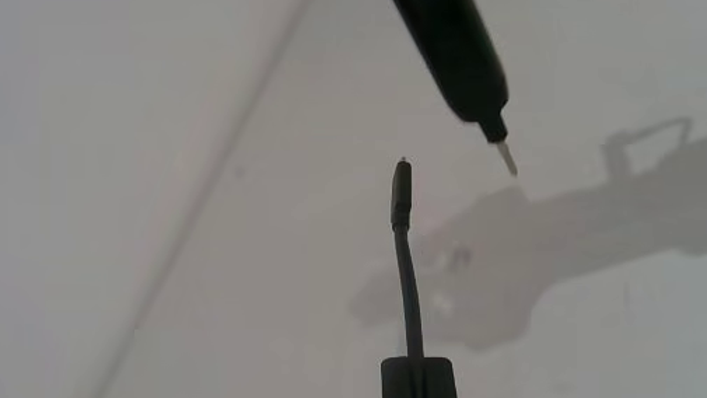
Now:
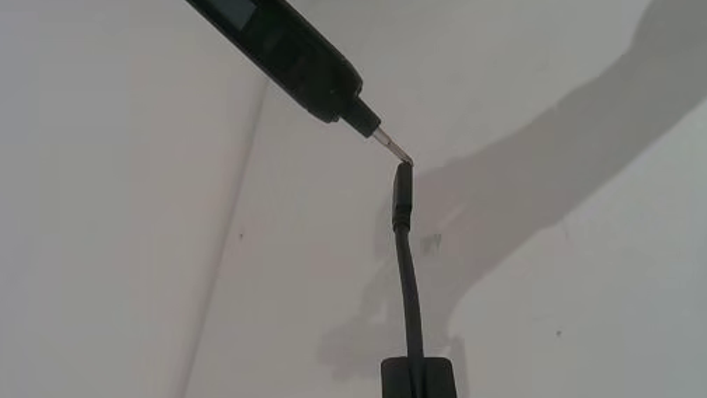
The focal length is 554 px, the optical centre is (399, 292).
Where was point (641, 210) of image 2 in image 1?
out of view
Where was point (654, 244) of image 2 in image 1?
out of view
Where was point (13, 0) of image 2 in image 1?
out of view
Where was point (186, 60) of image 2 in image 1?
out of view
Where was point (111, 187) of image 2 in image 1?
[83, 8]
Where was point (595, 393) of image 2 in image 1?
out of view
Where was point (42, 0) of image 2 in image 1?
out of view
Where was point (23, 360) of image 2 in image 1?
out of view
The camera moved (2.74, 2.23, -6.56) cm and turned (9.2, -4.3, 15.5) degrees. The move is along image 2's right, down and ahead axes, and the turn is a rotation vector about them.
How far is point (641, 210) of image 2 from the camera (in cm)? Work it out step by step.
Same point in image 1: out of view, so can't triangulate
Depth: about 28.0 cm
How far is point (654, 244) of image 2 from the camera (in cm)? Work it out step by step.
Same point in image 1: out of view, so can't triangulate
Depth: about 26.4 cm
